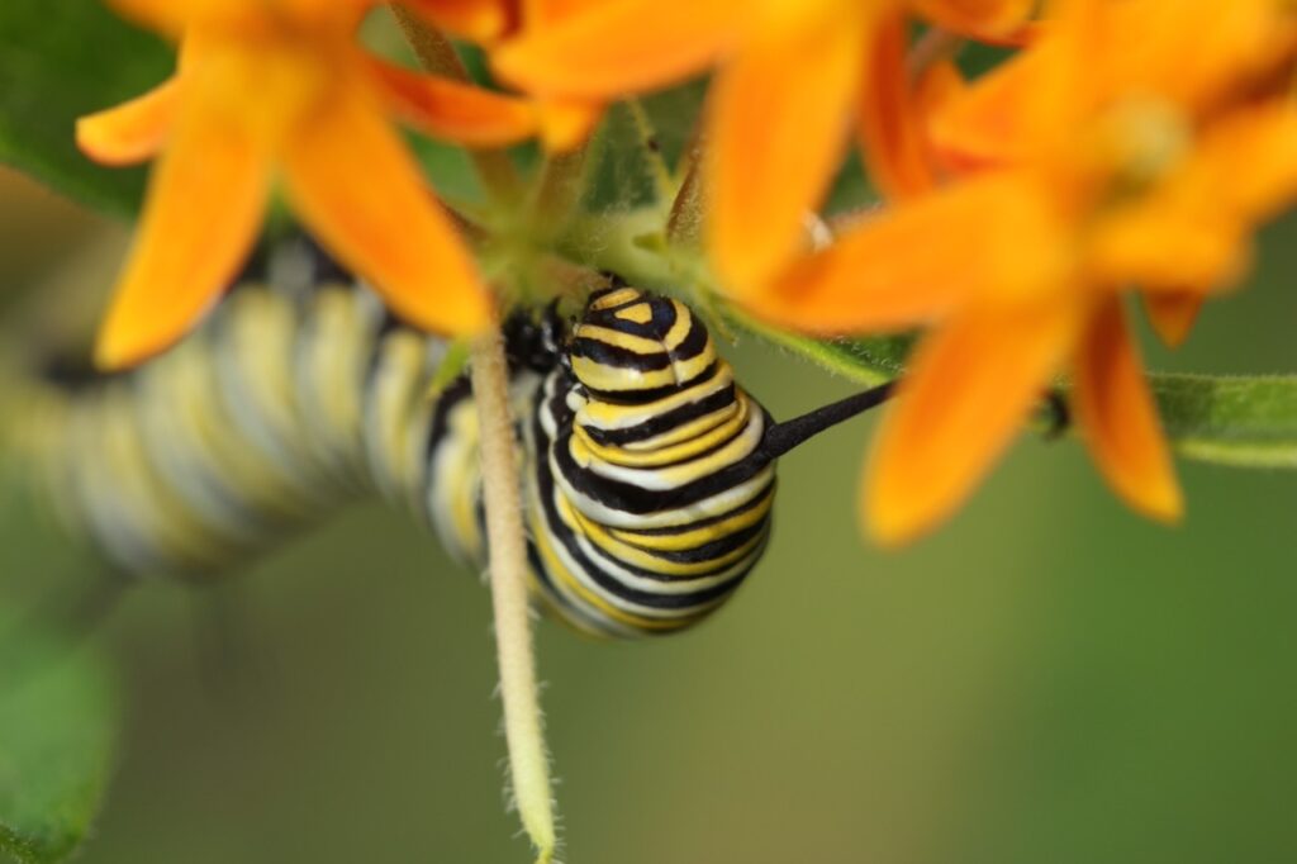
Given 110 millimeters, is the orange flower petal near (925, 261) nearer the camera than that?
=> Yes.
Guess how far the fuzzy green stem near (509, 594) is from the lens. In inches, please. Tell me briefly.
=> The fuzzy green stem near (509, 594) appears at a camera distance of 3.0 inches.
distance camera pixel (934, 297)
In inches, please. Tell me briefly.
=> The estimated depth of pixel (934, 297) from the camera is 2.4 inches.
